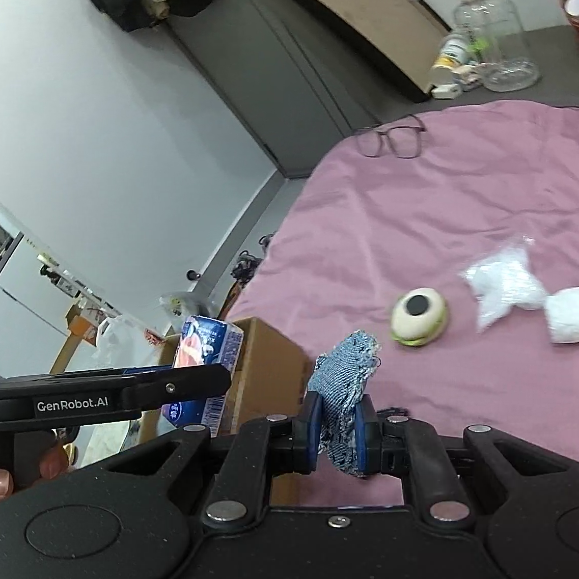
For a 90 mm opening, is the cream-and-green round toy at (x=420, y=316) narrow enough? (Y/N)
Y

